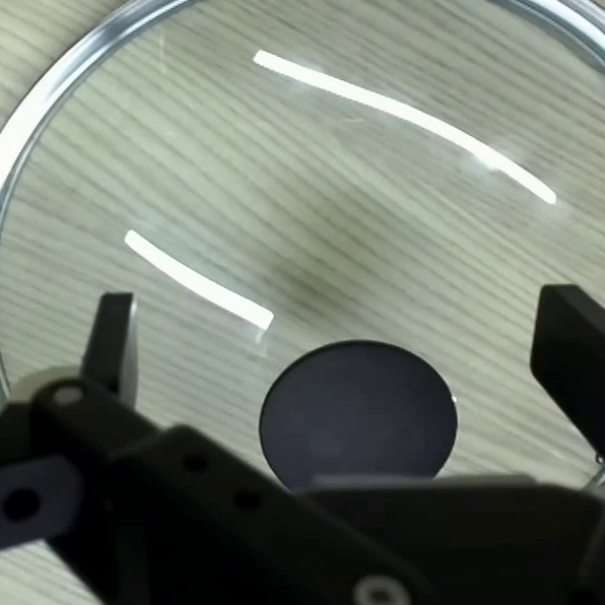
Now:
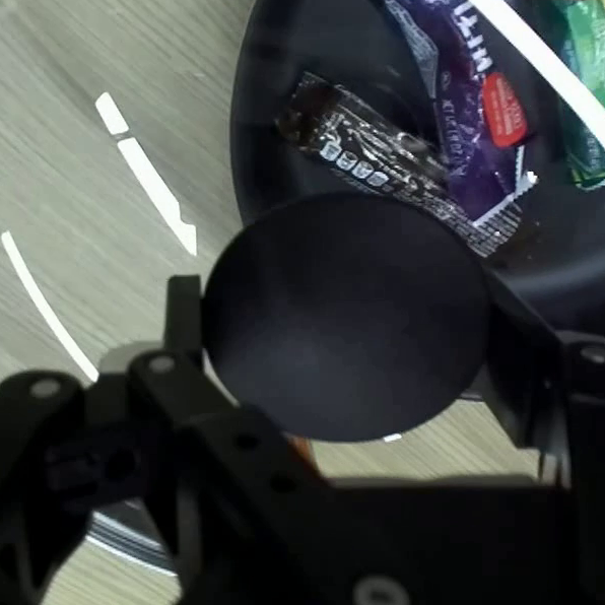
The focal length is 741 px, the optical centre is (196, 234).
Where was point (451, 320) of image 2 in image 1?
moved
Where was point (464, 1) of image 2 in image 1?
out of view
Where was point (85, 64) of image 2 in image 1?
out of view
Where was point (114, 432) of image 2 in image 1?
on the gripper
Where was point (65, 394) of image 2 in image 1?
on the gripper
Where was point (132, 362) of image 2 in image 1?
on the gripper
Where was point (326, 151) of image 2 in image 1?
out of view
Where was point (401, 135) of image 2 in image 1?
out of view
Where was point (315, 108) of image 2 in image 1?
out of view
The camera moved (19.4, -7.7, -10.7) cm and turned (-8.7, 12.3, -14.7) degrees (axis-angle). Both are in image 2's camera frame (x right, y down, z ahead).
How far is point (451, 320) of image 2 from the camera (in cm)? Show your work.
In image 1: it moved, so can't triangulate
Depth ≈ 14.5 cm
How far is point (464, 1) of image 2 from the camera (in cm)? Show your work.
In image 1: out of view, so can't triangulate
Depth ≈ 28.2 cm
